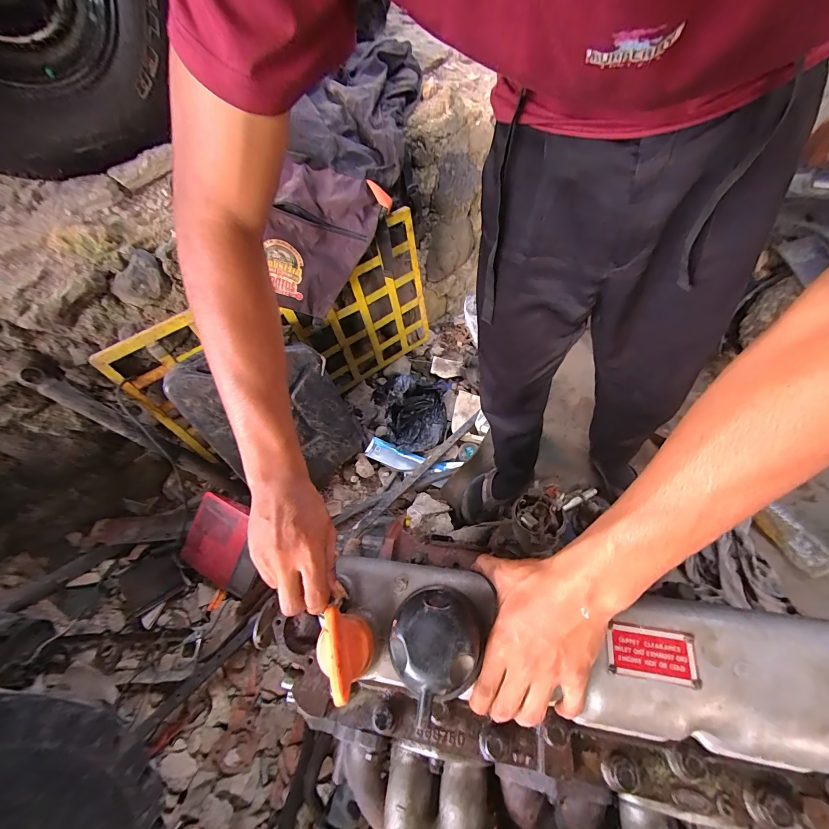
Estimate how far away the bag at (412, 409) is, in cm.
113.4
